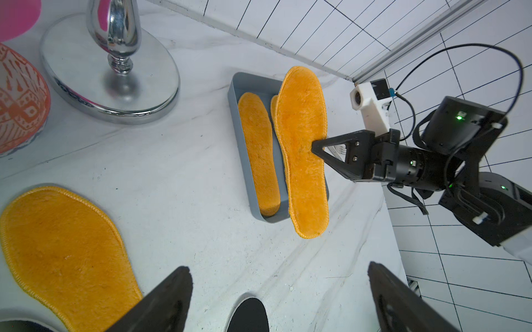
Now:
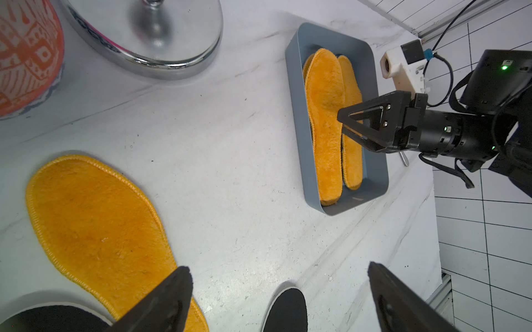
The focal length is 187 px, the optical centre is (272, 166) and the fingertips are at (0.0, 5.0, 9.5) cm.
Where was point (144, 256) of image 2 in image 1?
[105, 270]
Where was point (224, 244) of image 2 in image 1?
[183, 259]
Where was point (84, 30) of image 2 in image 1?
[65, 93]
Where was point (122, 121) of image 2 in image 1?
[91, 158]
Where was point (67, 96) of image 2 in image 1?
[45, 141]
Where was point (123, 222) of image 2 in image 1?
[87, 241]
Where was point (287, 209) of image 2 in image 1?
[243, 225]
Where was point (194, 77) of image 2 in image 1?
[156, 121]
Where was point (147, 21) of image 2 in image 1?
[118, 83]
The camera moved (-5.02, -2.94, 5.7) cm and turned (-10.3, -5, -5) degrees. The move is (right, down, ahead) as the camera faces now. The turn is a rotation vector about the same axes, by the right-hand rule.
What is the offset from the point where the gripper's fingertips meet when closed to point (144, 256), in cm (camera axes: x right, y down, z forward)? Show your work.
In image 1: (105, 270)
Lens distortion: small
Without the rotation = (105, 270) rotated by (10.3, 5, 5) degrees = (136, 212)
Disparity in y = 212 - 256 = -44 px
Pixels from centre = 212 - 166 = 46 px
Depth = (focal length * move down - pixels from centre * move ahead) / disparity = (187 * (-2.94) - 46 * 5.7) / (-44) = (-549.78 - 262.2) / (-44) = -811.98 / (-44) = 18.5 cm
Right of the camera ~ -12.8 cm
Down from the camera ~ 8.4 cm
From the fingertips = (right, down, depth) - fingertips = (-12.8, 8.4, 18.5) - (0.0, 5.0, 9.5) = (-12.8, 3.4, 9.0) cm
Would closing now pinch that exact spot? no
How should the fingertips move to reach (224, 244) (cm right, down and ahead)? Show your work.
In image 1: (183, 259)
Lens distortion: small
Without the rotation = (183, 259) rotated by (10.3, 5, 5) degrees = (202, 211)
Disparity in y = 211 - 244 = -33 px
Pixels from centre = 211 - 166 = 45 px
Depth = (focal length * move down - pixels from centre * move ahead) / disparity = (187 * (-2.94) - 45 * 5.7) / (-33) = (-549.78 - 256.5) / (-33) = -806.28 / (-33) = 24.4 cm
Right of the camera ~ -6.3 cm
Down from the camera ~ 9.6 cm
From the fingertips = (right, down, depth) - fingertips = (-6.3, 9.6, 24.4) - (0.0, 5.0, 9.5) = (-6.3, 4.6, 14.9) cm
Would closing now pinch that exact spot? no
